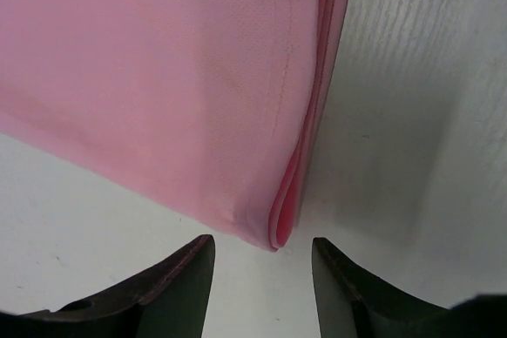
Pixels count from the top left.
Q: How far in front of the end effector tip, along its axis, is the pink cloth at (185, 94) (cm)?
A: 6.3cm
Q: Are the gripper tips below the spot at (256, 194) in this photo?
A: yes
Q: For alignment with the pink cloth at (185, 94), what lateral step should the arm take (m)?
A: left: 0.038m
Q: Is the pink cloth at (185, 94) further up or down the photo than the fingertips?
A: up
